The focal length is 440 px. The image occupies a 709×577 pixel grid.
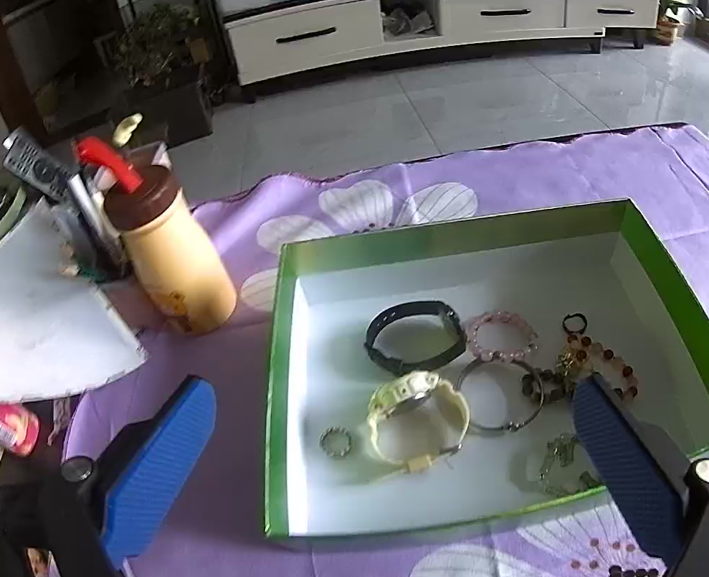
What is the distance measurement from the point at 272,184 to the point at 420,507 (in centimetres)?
35.9

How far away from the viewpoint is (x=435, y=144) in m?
1.318

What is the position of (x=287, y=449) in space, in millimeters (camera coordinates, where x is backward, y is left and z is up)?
(-251, 41, -97)

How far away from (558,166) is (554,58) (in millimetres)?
1653

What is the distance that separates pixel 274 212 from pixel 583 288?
1.046 feet

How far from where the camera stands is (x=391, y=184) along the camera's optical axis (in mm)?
463

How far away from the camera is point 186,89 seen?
1416mm

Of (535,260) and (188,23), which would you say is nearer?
(535,260)

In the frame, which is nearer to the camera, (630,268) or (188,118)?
(630,268)

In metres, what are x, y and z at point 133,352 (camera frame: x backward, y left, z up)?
(-0.328, 0.182, -0.054)

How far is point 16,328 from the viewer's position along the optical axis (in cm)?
29.7

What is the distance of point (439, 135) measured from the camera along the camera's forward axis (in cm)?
134.6

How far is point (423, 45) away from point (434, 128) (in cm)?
51.0

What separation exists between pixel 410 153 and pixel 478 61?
30.84 inches

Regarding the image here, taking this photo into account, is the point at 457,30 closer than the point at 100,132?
Yes

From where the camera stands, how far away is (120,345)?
32.5 centimetres

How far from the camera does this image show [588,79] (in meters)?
1.503

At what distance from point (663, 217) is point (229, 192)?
1.207 meters

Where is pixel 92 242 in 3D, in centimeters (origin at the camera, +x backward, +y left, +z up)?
(-35.6, 24.5, 3.7)

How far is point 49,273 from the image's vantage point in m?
0.334

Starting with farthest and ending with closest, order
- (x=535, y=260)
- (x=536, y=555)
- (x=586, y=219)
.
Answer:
1. (x=535, y=260)
2. (x=586, y=219)
3. (x=536, y=555)

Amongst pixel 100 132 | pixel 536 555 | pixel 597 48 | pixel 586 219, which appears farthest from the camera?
pixel 100 132

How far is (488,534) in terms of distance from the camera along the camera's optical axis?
0.758 feet
